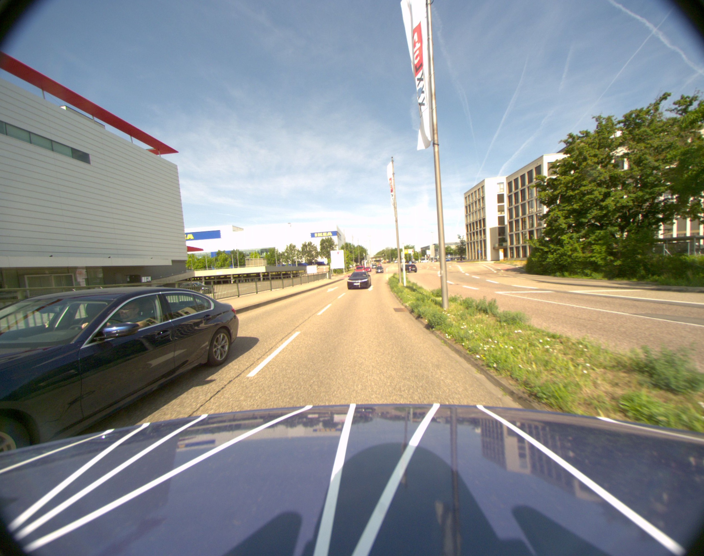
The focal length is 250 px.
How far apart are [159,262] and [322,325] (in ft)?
159

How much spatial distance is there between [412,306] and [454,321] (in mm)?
2008

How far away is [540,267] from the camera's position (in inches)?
1056

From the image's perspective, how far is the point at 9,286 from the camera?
2922cm

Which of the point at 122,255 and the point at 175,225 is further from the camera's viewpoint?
the point at 175,225

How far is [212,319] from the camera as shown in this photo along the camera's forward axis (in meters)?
4.41

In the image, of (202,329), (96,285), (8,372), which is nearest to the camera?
(8,372)

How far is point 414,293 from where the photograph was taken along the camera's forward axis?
48.3 feet

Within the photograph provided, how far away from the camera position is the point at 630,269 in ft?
60.6

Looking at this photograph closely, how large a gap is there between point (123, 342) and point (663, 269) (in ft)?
92.2

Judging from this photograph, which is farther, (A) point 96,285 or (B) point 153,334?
(A) point 96,285

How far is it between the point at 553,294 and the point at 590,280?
36.0 ft

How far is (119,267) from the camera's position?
4207 cm

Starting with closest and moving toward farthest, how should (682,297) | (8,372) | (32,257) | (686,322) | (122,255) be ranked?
(8,372)
(686,322)
(682,297)
(32,257)
(122,255)

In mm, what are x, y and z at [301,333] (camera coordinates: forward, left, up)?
(7207, 1502, -1542)

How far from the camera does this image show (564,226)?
2301 cm

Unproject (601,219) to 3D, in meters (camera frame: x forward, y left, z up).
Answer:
(21.00, -21.09, 5.22)

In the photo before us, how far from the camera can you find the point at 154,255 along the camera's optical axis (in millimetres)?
48120

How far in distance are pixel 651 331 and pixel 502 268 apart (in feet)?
126

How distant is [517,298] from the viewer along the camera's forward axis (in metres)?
11.6

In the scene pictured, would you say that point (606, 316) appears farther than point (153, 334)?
Yes

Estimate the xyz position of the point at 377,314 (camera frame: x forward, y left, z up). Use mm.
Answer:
(9929, -955, -1350)

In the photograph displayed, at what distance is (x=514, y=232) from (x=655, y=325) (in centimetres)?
7167
